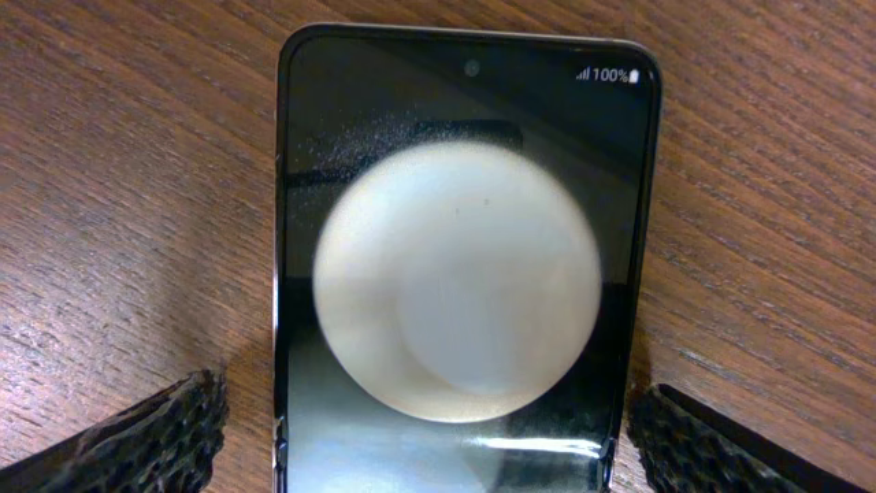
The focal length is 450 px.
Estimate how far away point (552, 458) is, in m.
0.094
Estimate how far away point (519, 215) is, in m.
0.086
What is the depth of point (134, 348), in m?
0.102
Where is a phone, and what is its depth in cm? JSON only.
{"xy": [467, 137], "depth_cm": 8.5}
